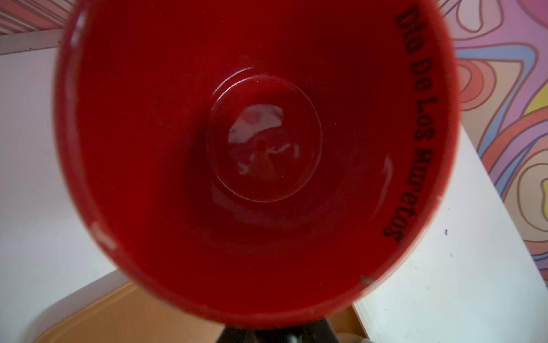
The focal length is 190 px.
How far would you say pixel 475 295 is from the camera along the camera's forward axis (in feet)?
1.043

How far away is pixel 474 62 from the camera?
0.406 meters

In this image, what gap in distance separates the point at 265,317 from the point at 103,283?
0.196m

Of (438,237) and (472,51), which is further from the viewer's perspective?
(472,51)

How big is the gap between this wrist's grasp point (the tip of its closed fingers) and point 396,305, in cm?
26.9

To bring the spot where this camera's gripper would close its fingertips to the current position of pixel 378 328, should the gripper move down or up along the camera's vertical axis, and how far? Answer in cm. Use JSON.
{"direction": "down", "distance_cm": 14.3}

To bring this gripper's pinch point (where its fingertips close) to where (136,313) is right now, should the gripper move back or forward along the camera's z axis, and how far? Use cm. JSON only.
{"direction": "forward", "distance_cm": 7.6}

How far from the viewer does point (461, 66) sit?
426mm

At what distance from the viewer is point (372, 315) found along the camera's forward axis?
24.9 cm

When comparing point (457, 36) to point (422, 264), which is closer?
point (422, 264)

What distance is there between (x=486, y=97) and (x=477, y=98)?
0.050 ft

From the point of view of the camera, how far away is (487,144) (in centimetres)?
43.6

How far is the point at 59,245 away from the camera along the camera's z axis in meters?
0.165

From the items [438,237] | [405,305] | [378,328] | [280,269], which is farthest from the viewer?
[438,237]

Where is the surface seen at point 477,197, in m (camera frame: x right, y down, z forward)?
(0.392, 0.053, 0.372)

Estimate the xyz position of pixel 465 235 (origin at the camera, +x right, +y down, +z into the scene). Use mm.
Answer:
(336, 110, 339)

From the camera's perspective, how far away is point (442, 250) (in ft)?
1.029

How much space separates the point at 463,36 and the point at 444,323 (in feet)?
1.686

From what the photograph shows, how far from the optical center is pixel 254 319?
0.053m

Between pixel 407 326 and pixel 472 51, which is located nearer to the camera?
pixel 407 326

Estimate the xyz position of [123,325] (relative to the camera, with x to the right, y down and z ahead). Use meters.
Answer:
(-0.132, 0.127, 0.165)

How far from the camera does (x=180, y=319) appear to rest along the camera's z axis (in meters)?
0.179

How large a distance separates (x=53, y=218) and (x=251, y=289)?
0.214 m

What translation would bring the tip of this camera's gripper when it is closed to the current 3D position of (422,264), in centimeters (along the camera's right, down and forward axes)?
(22.6, 8.7, 20.0)

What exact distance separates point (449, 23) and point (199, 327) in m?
0.671

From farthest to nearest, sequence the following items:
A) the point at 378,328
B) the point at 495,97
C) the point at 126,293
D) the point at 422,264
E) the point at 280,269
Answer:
the point at 495,97
the point at 422,264
the point at 378,328
the point at 126,293
the point at 280,269

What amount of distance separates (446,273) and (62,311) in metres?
0.475
